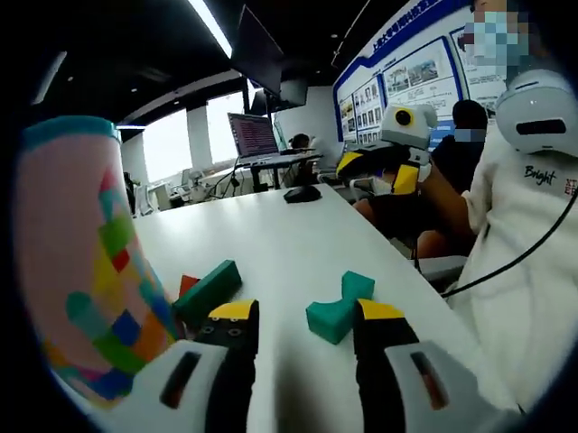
The camera sees the teal block near column 336, row 308 at a depth of 12.9 cm.
Of the point at column 340, row 343 and the point at column 316, row 86, the camera is closer to the point at column 340, row 343.
In this image, the depth of the point at column 239, row 331 is roughly 6.9 cm.
